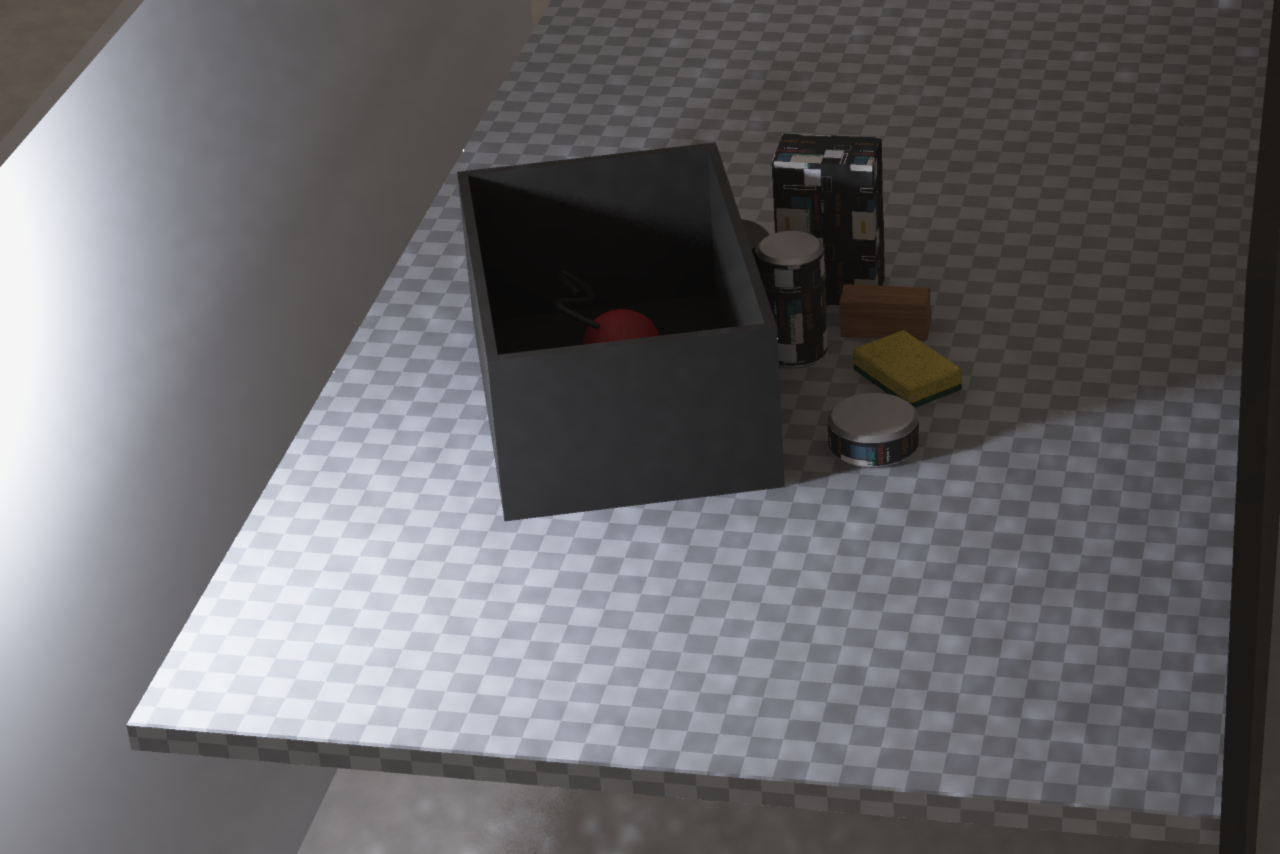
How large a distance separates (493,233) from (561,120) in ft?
1.557

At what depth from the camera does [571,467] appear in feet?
8.936

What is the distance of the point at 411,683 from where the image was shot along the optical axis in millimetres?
2542

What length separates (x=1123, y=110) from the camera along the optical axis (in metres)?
3.379

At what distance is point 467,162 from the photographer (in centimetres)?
337.5

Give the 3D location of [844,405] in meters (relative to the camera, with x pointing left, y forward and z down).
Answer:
(-0.192, 2.812, -0.020)

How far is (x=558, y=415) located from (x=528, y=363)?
2.42 inches

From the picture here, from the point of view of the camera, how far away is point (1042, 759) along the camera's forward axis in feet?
7.872

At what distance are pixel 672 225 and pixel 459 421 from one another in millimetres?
314

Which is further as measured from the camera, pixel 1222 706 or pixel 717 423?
pixel 717 423

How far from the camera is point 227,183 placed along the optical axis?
10.095ft

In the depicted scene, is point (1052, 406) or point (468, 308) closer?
point (1052, 406)

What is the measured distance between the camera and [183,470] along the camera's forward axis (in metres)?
3.004

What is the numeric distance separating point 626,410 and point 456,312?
1.427 feet

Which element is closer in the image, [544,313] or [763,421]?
[763,421]

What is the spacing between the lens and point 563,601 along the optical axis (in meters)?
2.630

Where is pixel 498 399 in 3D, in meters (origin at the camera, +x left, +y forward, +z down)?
(0.126, 2.677, -0.025)
